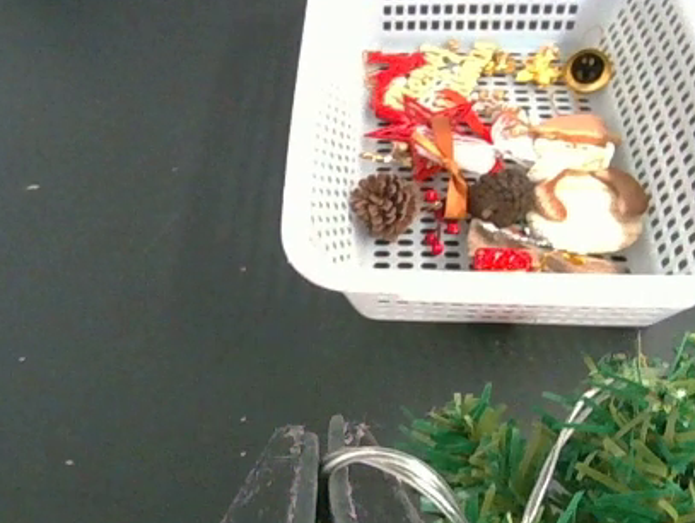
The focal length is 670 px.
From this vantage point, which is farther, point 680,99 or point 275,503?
point 680,99

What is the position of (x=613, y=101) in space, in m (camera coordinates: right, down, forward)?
(0.204, -0.123, 0.515)

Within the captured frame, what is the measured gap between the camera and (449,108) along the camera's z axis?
1.712ft

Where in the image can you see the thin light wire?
(408,472)

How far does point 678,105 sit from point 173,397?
374 mm

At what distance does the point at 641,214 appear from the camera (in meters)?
0.450

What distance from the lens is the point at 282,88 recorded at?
0.565m

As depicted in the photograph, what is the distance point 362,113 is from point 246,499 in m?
0.480

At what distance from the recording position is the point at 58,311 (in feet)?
1.469

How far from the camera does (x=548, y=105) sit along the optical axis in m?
0.533

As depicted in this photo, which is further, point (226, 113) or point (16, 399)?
point (226, 113)

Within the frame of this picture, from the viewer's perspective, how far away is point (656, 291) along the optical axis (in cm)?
32.5

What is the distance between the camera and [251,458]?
15.39 inches

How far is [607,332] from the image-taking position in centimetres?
42.9

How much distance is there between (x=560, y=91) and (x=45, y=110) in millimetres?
432

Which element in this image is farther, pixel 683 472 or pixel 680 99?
pixel 680 99

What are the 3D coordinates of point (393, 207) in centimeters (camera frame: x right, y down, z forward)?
(3.0, -3.6, 44.2)

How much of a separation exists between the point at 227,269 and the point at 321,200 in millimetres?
103
